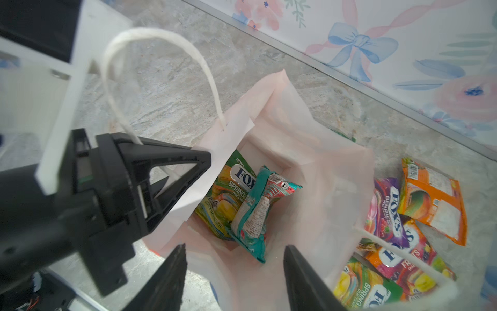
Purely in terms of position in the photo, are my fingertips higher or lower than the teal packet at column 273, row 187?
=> In the photo, the fingertips appear lower than the teal packet at column 273, row 187.
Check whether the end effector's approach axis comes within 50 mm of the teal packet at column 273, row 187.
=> no
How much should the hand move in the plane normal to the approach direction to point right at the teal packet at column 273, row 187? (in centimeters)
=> Go 6.2 cm to the right and 7.5 cm down.
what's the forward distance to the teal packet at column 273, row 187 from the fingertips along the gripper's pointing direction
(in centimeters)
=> Still 15.9 cm.
